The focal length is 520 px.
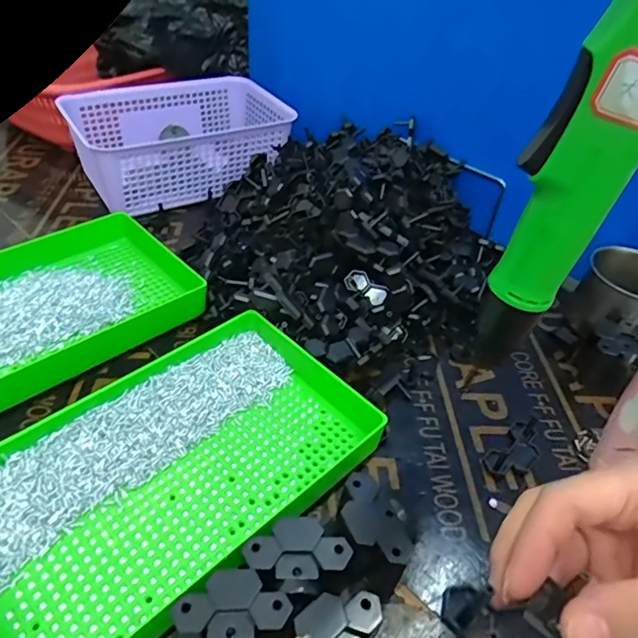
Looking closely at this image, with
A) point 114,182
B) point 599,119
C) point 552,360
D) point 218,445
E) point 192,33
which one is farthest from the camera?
point 192,33

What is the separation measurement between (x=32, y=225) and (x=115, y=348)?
21.7cm

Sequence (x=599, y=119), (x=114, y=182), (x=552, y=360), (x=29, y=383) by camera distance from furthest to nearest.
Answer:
(x=114, y=182)
(x=552, y=360)
(x=29, y=383)
(x=599, y=119)

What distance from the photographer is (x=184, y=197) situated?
58.3cm

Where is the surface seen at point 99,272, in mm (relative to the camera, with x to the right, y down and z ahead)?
(-199, -42, 475)

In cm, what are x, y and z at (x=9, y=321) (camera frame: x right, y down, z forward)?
(-24.4, 0.2, 41.1)

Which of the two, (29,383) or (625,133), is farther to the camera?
(29,383)

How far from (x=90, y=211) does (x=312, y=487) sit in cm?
41.9

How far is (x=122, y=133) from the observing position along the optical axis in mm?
644

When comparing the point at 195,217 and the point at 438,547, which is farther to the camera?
the point at 195,217

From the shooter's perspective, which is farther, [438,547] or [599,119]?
[438,547]

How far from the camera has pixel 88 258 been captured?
496 millimetres

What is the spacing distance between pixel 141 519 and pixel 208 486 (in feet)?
0.14

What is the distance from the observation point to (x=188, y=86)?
653 millimetres

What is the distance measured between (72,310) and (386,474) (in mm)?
284

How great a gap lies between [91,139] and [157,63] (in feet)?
0.42

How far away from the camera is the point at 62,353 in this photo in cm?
41.3

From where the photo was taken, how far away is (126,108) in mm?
632

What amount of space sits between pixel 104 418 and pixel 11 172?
437 mm

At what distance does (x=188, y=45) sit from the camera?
2.204 feet

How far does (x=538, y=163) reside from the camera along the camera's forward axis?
0.721 feet

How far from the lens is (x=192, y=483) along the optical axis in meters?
0.34

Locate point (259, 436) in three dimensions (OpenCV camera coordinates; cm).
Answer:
(-4.2, 8.2, 36.6)
